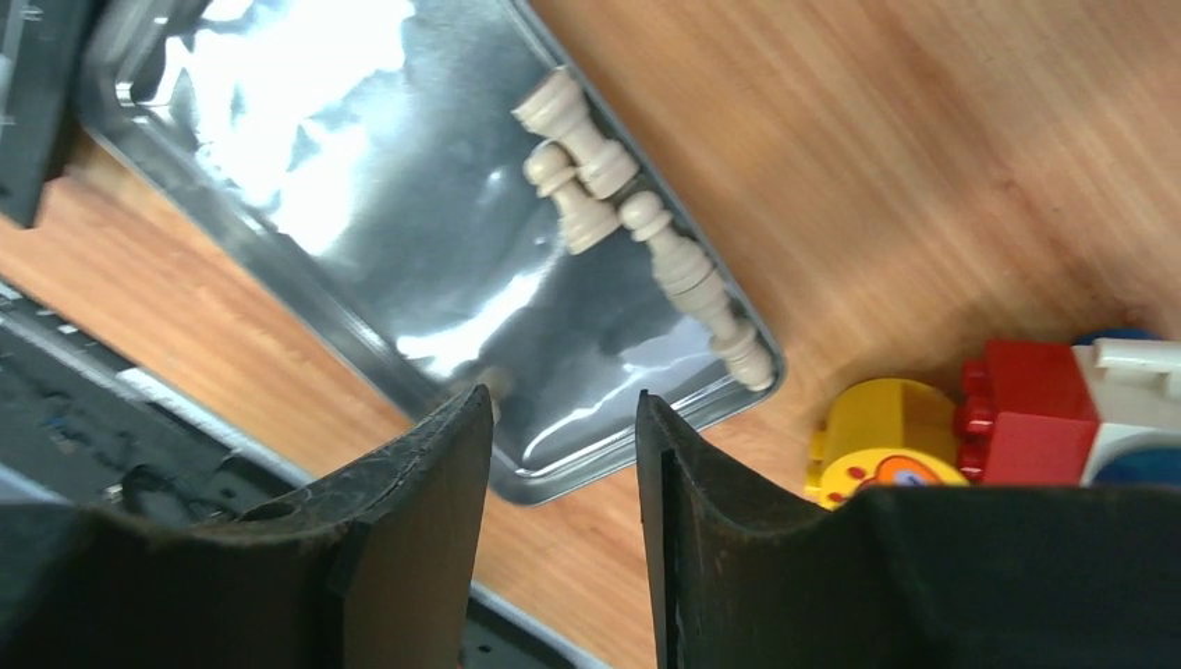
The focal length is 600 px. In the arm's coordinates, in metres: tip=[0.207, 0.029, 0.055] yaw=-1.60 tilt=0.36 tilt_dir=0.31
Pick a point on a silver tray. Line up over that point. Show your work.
Silver tray: at (309, 117)
Where the gripper would land: (585, 312)
Offset right in the picture: about -0.079 m
Offset up in the picture: about 0.059 m
Picture right, in the arm's axes = (cos(yaw), sin(yaw)) = (cos(-1.60), sin(-1.60)) = (-0.029, -1.000)
Picture up, in the arm's axes = (-sin(yaw), cos(yaw)) = (1.000, -0.029)
Move = offset right * picture right + offset up * picture up = -0.079 * (-0.029, -1.000) + 0.059 * (1.000, -0.029) = (0.061, 0.077) m
Goal = tip + move = (0.207, 0.029) + (0.061, 0.077) = (0.268, 0.106) m
Length of the move = sqrt(0.061^2 + 0.077^2) = 0.098 m
Already lined up (within 0.02 m)? 0.098 >= 0.02, so no
